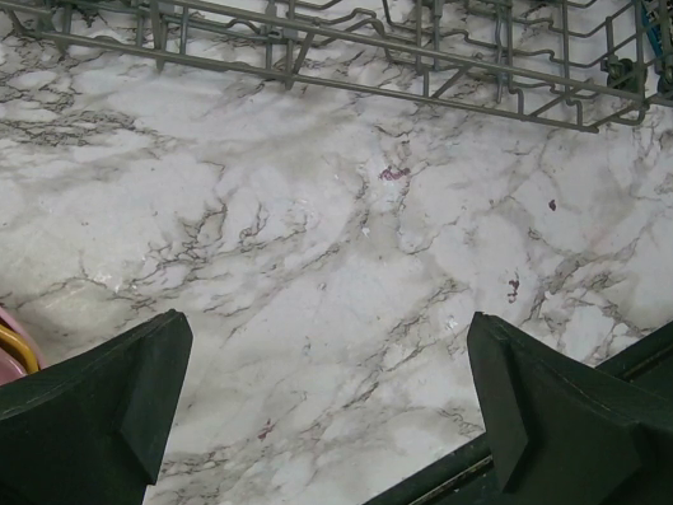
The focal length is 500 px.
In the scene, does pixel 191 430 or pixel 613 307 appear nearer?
pixel 191 430

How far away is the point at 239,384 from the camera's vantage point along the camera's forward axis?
326 millimetres

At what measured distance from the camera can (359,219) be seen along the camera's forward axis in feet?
1.197

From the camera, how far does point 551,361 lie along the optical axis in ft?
0.333

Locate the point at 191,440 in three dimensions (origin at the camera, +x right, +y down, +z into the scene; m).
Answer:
(-0.091, 0.119, 0.313)

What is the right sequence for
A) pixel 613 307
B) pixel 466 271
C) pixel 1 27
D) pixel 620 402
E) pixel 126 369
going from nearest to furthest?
pixel 620 402
pixel 126 369
pixel 1 27
pixel 466 271
pixel 613 307

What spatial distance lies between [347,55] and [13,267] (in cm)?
26.7

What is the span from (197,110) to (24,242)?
135 millimetres

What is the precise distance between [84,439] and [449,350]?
31.2 cm

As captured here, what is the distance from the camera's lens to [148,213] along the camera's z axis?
12.70 inches

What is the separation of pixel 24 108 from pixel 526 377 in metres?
0.329

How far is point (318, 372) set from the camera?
0.342m

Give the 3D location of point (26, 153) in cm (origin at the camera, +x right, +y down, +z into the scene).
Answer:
(-18.8, -6.0, 30.7)

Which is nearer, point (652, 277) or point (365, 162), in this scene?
point (365, 162)

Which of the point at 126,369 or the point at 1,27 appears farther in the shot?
the point at 1,27

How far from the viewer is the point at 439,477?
359mm

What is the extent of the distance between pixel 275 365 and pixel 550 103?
31.0 centimetres

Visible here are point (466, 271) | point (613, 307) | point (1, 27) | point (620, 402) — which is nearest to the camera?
point (620, 402)

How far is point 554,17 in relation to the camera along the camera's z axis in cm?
44.4

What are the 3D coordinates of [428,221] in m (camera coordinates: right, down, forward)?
(0.070, -0.023, 0.381)

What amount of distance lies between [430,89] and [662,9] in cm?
24.9

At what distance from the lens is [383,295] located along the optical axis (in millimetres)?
363

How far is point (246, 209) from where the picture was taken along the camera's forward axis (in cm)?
34.1
